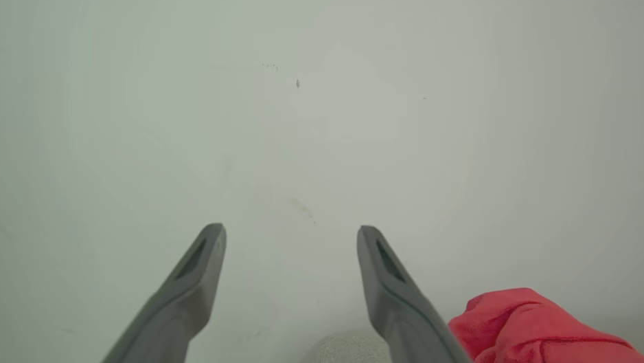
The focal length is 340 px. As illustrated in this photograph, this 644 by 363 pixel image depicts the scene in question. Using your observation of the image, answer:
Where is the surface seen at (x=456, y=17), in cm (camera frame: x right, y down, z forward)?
(15.5, -19.1, 42.0)

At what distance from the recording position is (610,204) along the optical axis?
50.4 cm

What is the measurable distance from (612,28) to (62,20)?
2.152ft

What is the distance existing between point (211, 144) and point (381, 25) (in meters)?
0.248

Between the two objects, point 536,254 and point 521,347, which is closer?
point 521,347

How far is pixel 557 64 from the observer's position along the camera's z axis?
0.445 m

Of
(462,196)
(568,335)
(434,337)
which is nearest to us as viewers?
(434,337)

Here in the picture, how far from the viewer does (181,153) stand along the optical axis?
1.388 feet

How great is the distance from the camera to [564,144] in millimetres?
473

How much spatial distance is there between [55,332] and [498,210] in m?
0.693

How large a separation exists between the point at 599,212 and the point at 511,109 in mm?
217

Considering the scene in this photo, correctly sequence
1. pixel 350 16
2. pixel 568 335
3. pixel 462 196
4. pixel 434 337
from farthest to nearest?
pixel 462 196, pixel 350 16, pixel 568 335, pixel 434 337

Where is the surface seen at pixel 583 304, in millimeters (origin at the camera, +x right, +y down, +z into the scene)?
(425, 199, 551)

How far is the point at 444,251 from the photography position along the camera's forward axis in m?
0.501

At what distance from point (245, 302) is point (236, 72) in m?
0.324

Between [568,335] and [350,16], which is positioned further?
[350,16]

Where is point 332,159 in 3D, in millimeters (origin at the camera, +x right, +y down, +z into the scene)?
(12, -29, 447)

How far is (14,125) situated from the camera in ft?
1.278

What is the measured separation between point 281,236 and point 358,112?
19.5 centimetres

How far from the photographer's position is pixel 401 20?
414mm

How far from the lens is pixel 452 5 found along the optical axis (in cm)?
41.6

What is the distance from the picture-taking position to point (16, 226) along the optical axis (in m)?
0.420

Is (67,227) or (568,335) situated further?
(67,227)
